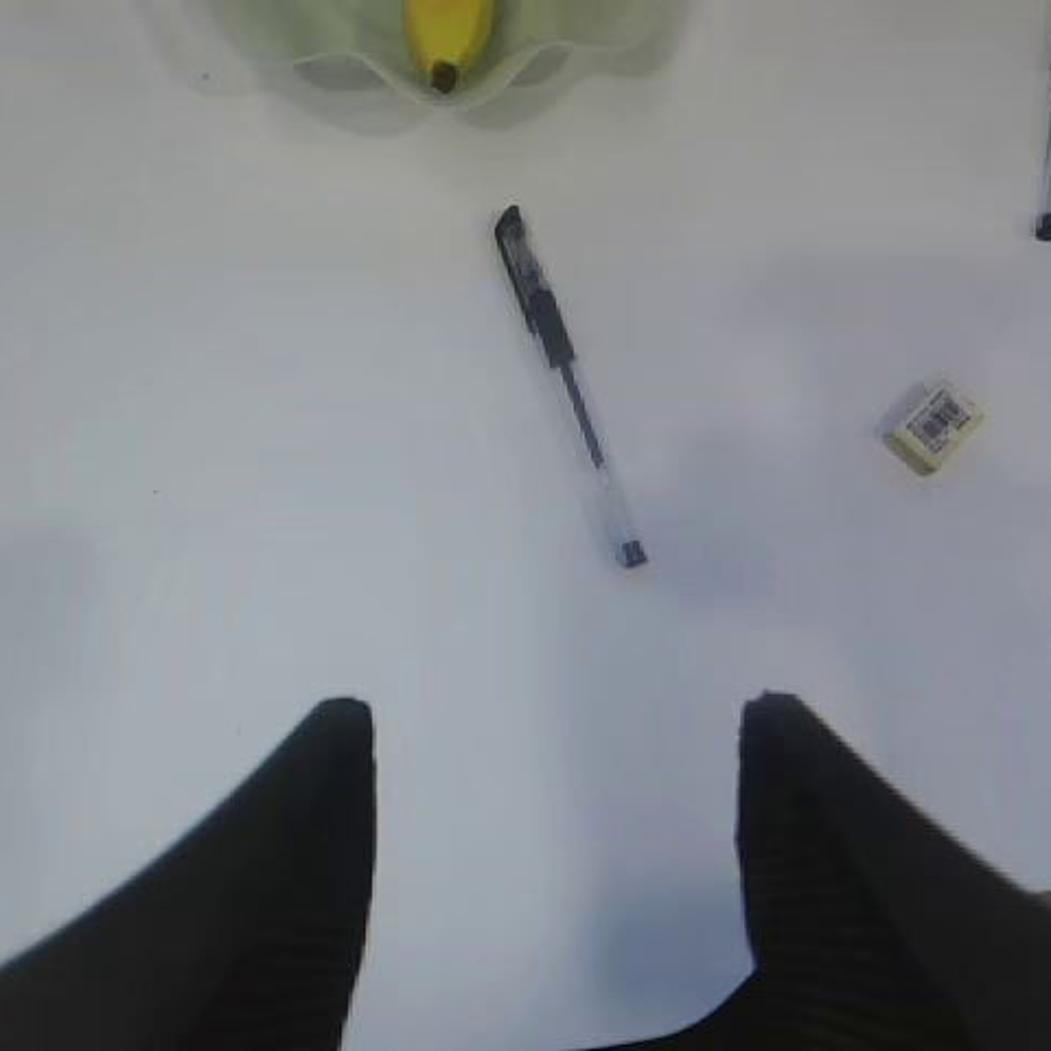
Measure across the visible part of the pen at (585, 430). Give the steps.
Real span ≈ 15.0 cm
Edge pixels: (504, 214), (637, 566)
Span in the image = √((637 − 504)² + (566 − 214)²) = 376 px
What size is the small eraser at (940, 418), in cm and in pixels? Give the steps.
Real span ≈ 3.4 cm
Edge pixels: (905, 459), (961, 395)
Span in the image = √((961 − 905)² + (459 − 395)²) = 85 px
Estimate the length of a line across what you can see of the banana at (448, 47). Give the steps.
Real span ≈ 2.9 cm
Edge pixels: (410, 47), (484, 47)
Span in the image = 484 − 410 = 74 px
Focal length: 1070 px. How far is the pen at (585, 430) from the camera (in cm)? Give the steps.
Depth = focal length × real span ÷ span in the image = 1070 × 15.0 ÷ 376 = 42.7 cm
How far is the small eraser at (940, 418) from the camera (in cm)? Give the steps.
Depth = focal length × real span ÷ span in the image = 1070 × 3.4 ÷ 85 = 42.8 cm
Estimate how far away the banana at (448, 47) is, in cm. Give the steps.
Depth = focal length × real span ÷ span in the image = 1070 × 2.9 ÷ 74 = 41.9 cm
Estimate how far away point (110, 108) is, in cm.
42.9
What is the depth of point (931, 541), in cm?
41.7
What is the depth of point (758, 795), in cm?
11.0
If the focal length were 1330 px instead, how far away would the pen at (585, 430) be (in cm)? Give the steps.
Depth = focal length × real span ÷ span in the image = 1330 × 15.0 ÷ 376 = 53.1 cm
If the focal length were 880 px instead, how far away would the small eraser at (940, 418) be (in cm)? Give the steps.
Depth = focal length × real span ÷ span in the image = 880 × 3.4 ÷ 85 = 35.2 cm
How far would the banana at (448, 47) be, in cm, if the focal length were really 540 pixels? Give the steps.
Depth = focal length × real span ÷ span in the image = 540 × 2.9 ÷ 74 = 21.2 cm
